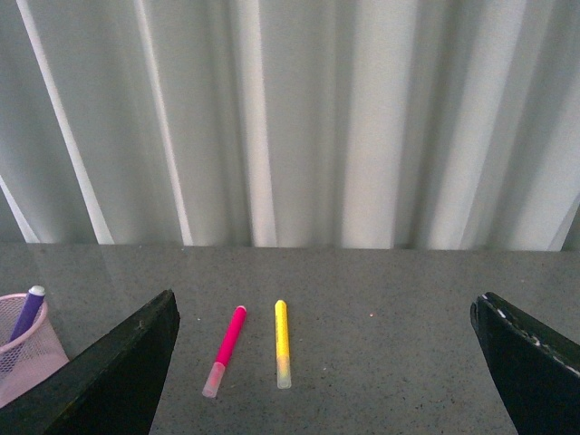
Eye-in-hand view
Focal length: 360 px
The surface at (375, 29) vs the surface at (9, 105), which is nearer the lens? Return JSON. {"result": "surface at (375, 29)"}
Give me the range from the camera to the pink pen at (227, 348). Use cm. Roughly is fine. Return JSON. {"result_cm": 44}
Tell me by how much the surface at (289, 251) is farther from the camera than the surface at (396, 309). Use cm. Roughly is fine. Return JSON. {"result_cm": 13}
